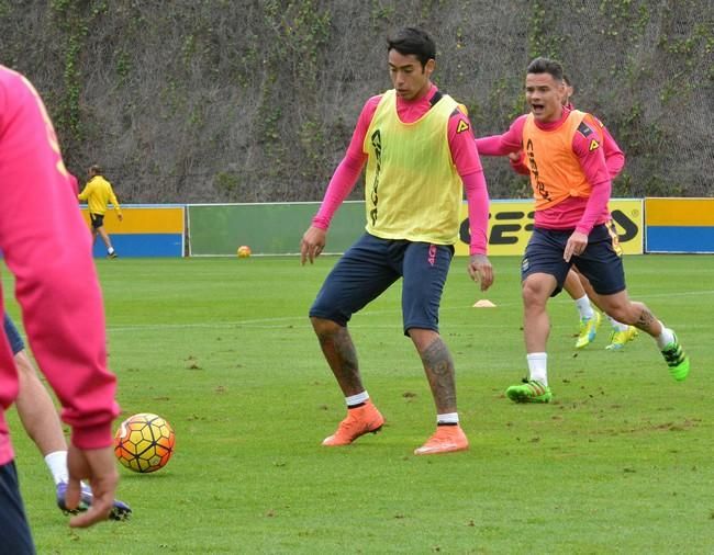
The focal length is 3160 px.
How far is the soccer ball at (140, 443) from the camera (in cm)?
1471.9
